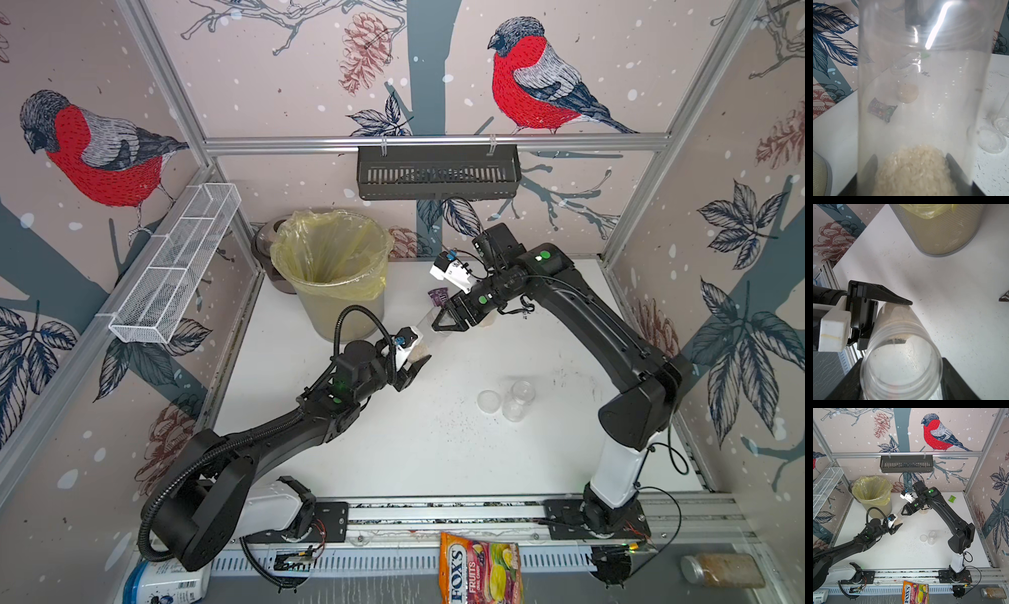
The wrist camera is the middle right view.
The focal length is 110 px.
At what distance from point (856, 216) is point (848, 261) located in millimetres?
210

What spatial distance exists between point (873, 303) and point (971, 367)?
0.955ft

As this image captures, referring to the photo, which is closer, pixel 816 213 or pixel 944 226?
pixel 944 226

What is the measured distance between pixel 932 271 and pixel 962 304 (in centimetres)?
13.3

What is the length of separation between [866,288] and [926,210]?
0.151 m

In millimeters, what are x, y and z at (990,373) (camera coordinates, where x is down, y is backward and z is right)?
(163, -286, 192)

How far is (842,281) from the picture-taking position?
1.692 ft

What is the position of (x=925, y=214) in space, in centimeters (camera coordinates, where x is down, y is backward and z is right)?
(-13.6, -18.4, 2.4)

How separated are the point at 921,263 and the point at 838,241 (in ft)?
1.588

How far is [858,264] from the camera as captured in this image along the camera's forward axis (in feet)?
1.619

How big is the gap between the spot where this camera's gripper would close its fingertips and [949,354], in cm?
26.7

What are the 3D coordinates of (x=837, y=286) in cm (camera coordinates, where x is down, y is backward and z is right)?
(-7.3, -52.5, -37.4)

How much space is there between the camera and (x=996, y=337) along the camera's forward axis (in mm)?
292

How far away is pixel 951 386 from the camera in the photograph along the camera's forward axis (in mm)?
75

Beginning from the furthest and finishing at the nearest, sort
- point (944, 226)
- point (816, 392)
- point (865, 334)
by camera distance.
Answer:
point (816, 392) → point (944, 226) → point (865, 334)

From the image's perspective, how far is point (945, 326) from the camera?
333 millimetres

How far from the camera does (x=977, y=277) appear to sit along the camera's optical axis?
323 millimetres

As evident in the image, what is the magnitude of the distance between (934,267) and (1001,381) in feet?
1.066

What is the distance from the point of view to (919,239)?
0.299 m

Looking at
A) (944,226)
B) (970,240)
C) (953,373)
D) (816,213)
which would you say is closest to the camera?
(953,373)

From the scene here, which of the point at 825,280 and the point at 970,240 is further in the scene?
the point at 825,280

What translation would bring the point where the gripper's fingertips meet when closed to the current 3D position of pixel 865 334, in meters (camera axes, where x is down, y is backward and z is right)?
(0.001, -0.083, -0.069)

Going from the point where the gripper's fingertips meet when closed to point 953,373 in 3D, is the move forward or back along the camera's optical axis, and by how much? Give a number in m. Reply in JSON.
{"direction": "back", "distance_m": 0.018}

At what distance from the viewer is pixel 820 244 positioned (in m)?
0.510

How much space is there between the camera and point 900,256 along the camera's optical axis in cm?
42.0

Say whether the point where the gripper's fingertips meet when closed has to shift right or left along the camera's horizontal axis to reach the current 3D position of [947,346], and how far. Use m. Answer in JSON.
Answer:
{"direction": "right", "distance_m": 0.110}

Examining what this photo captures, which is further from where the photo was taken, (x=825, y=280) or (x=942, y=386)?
(x=825, y=280)
